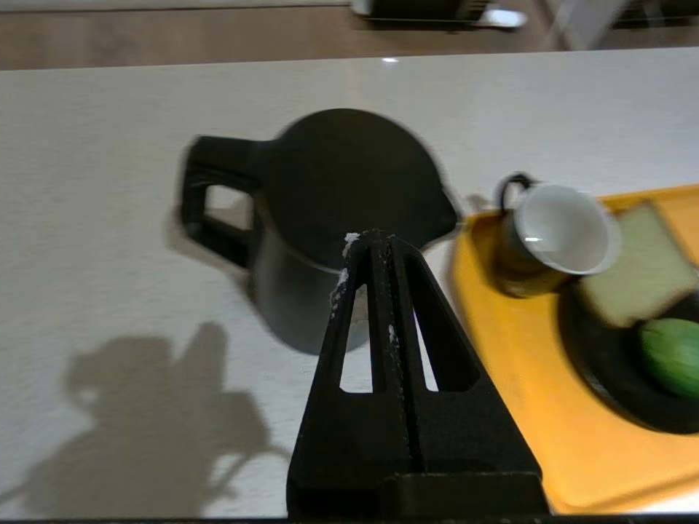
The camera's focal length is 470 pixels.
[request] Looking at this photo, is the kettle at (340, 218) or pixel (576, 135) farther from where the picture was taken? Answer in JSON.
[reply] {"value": "pixel (576, 135)"}
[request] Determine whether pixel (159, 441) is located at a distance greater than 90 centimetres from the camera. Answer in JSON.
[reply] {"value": false}
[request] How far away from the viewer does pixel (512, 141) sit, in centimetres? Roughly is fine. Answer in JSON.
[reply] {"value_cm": 58}
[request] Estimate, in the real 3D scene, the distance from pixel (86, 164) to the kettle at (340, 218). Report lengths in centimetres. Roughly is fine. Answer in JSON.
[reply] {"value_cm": 34}
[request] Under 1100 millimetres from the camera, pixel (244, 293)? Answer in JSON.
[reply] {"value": true}
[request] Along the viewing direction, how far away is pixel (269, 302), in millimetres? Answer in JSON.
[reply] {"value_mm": 376}
